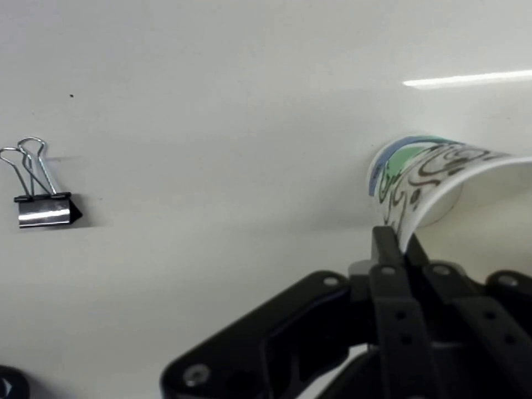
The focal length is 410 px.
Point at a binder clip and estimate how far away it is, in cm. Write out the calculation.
Pixel: (46, 209)
Endpoints: (17, 146), (53, 226)
Span in pixels = √((53 - 17)² + (226 - 146)²) = 88 px
Physical span ≈ 5.2 cm
Distance = focal length × physical span / span in pixels = 410 × 5.2 / 88 = 24.2 cm
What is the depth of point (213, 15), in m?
0.223
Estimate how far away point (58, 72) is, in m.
0.233
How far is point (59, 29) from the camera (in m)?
0.224
